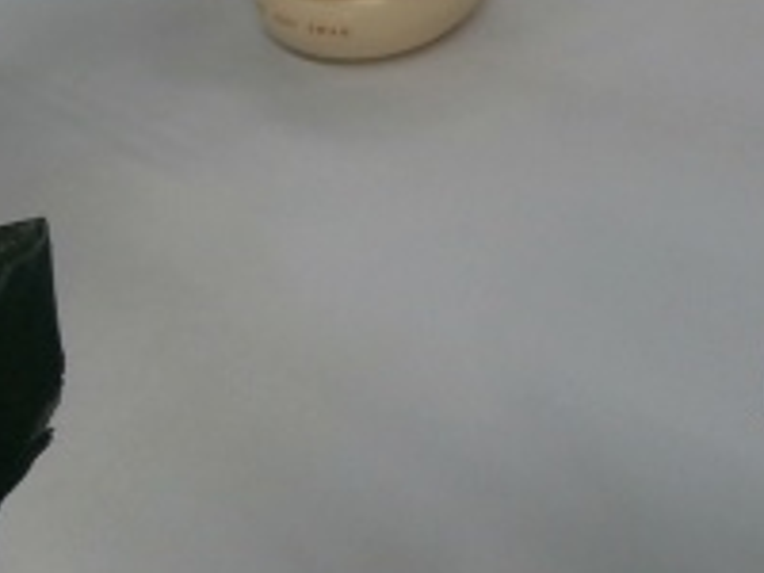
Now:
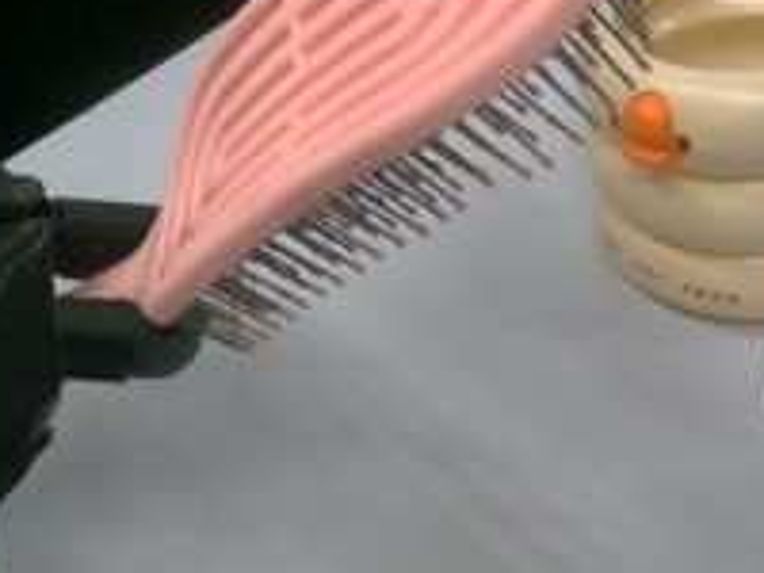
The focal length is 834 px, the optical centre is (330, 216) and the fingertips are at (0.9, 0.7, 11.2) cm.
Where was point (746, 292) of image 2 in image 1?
[357, 26]
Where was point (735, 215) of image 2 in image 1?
out of view
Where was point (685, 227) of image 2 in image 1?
out of view
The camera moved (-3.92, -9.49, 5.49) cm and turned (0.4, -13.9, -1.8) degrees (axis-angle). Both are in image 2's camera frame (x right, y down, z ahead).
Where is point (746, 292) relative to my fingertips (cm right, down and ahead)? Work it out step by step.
Same point in image 1: (357, 26)
Lens distortion: small
Without the rotation = (357, 26) rotated by (-0.4, 13.9, 1.8) degrees = (571, 29)
Disparity in y = 29 - 292 = -263 px
Pixels from centre = 29 - 216 = -187 px
Depth = (focal length * move down - pixels from centre * move ahead) / disparity = (834 * (-9.49) - (-187) * 5.49) / (-263) = (-7914.66 - (-1026.63)) / (-263) = -6888.03 / (-263) = 26.2 cm
Right of the camera = (x - centre x) * depth / focal length = (746 - 330) * 26.2 / 834 = 13.1 cm
Down from the camera = (y - centre y) * depth / focal length = (292 - 216) * 26.2 / 834 = 2.4 cm
Offset = (right, down, depth) - fingertips = (13.1, 2.4, 26.2) - (0.9, 0.7, 11.2) = (12.2, 1.7, 15.0) cm
Between the fingers? no
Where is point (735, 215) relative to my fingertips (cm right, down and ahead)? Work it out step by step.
Same point in image 1: out of view, so can't triangulate
Depth: about 24.2 cm
Right of the camera = (x - centre x) * depth / focal length = (735 - 330) * 24.2 / 834 = 11.8 cm
Down from the camera = (y - centre y) * depth / focal length = (215 - 216) * 24.2 / 834 = 0.0 cm
Offset = (right, down, depth) - fingertips = (11.8, 0.0, 24.2) - (0.9, 0.7, 11.2) = (10.9, -0.7, 13.0) cm
Between the fingers? no
